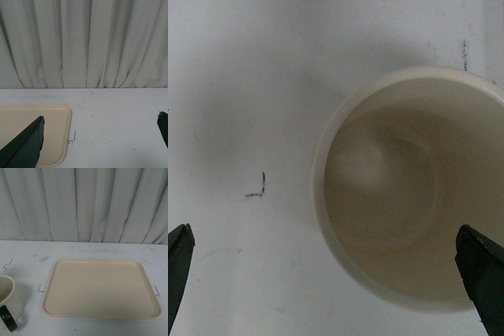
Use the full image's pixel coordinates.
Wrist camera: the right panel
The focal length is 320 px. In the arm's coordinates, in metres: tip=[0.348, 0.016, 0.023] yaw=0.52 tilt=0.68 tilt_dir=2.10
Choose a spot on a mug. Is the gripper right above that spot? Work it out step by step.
Mug: pixel (430, 188)
Where the gripper would land: (311, 224)
Gap right in the image ≈ 0.078 m
Gap up in the image ≈ 0.020 m
Image right, in the arm's axes = (cos(yaw), sin(yaw)) = (cos(0.52), sin(0.52)) = (0.868, 0.497)
Image up, in the arm's axes = (-sin(yaw), cos(yaw)) = (-0.497, 0.868)
Move = gap right × image right + gap up × image up = 0.078 × (0.868, 0.497) + 0.020 × (-0.497, 0.868) = (0.058, 0.056) m
New position = tip + move = (0.348, 0.016) + (0.058, 0.056) = (0.406, 0.072) m
Distance to move = √(0.058² + 0.056²) = 0.081 m
Lined up (within 0.02 m)? 0.081 ≥ 0.02, so no
